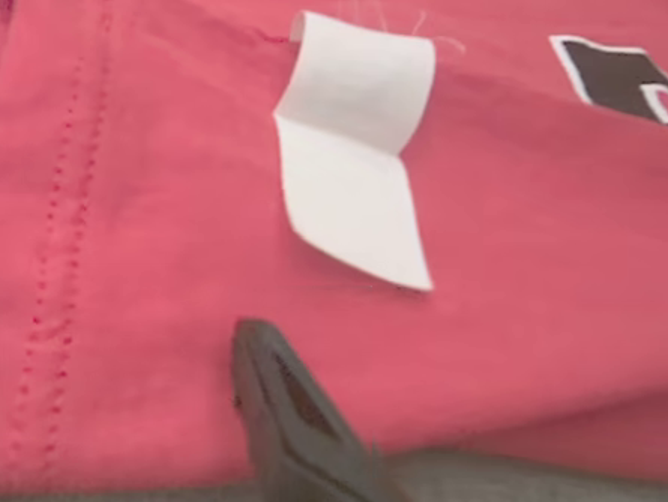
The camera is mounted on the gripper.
How far does the spot at <8, 460> lie from the point of view of this shot?
Options: 5.3cm | 14.3cm | 8.7cm | 23.5cm
8.7cm
Which is at less depth: the spot at <446, 157> or the spot at <225, 365>?
Options: the spot at <446, 157> | the spot at <225, 365>
the spot at <225, 365>
Tell me how far into the scene the spot at <213, 220> sits, measured from the camera.
Options: 7.0cm | 4.1cm | 11.9cm | 20.3cm
11.9cm
Given the spot at <385, 110> and the spot at <659, 72>, return the one closer to the camera.
Options: the spot at <659, 72> | the spot at <385, 110>
the spot at <385, 110>
Report the depth value at the spot at <502, 123>.
Options: 27.1cm | 16.2cm
16.2cm
